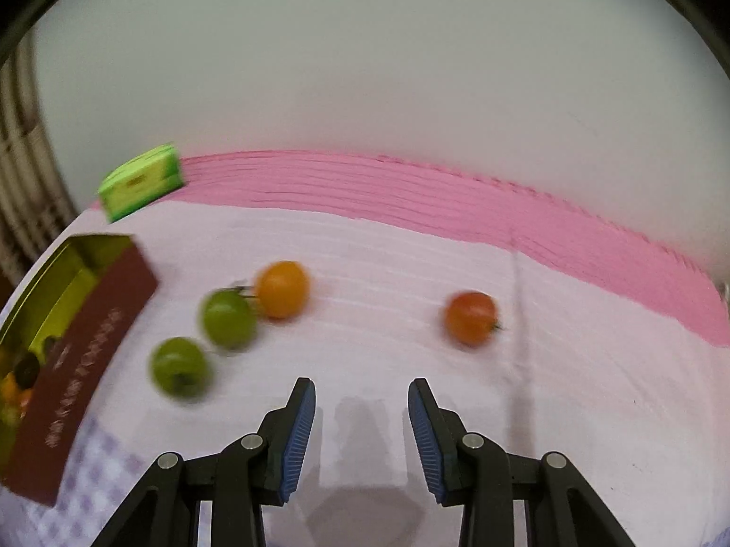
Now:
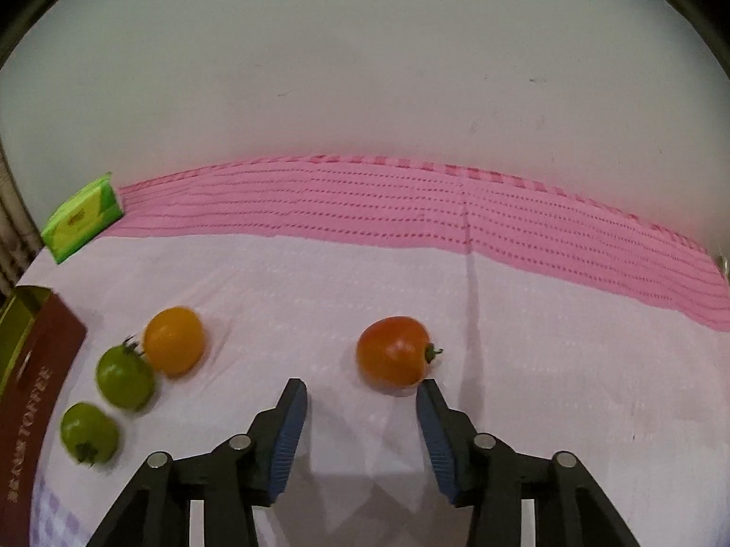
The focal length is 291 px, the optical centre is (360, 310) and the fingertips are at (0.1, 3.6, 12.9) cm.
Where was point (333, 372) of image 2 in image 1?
[421, 327]
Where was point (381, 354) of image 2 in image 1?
[460, 316]
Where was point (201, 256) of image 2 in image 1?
[287, 227]
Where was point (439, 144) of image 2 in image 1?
[486, 160]
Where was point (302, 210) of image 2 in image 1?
[379, 201]
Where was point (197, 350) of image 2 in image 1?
[302, 299]
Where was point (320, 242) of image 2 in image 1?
[397, 228]
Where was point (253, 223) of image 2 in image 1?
[335, 205]
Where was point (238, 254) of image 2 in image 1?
[325, 228]
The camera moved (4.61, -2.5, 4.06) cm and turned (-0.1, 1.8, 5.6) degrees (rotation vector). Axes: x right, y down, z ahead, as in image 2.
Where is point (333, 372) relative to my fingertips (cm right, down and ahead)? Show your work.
Same point in image 1: (421, 327)
Lens distortion: small
With the camera's turn undone = (421, 327) rotated by (0.1, -1.8, -5.6) degrees = (413, 321)
Parallax in x = 413 − 333 = 80 px
Pixels from centre = 413 − 360 = 53 px
Depth = (focal length × move right − pixels from centre × move ahead) ÷ parallax = (291 × 4.61 − 53 × 4.06) ÷ 80 = (1341.51 − 215.18) ÷ 80 = 1126.33 ÷ 80 = 14.1 cm
Right of the camera = (x − centre x) × depth ÷ focal length = (333 − 360) × 14.1 ÷ 291 = -1.3 cm
Down from the camera = (y − centre y) × depth ÷ focal length = (372 − 310) × 14.1 ÷ 291 = 3.0 cm
From the fingertips = (right, down, depth) − fingertips = (-1.3, 3.0, 14.1) − (0.1, 3.6, 12.9) = (-1.4, -0.6, 1.2) cm
If I closed now, would that point be between the fingertips? maybe
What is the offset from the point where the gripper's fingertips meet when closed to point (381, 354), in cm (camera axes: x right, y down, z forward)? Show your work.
Same point in image 1: (460, 316)
Lens distortion: too large to triangulate
Depth by eye ≈ 11.9 cm
Right of the camera = (x − centre x) × depth ÷ focal length = (381 − 360) × 11.9 ÷ 291 = 0.9 cm
Down from the camera = (y − centre y) × depth ÷ focal length = (354 − 310) × 11.9 ÷ 291 = 1.8 cm
From the fingertips = (right, down, depth) − fingertips = (0.9, 1.8, 11.9) − (0.1, 3.6, 12.9) = (0.8, -1.8, -1.0) cm
If I closed now, would that point be between the fingertips? no
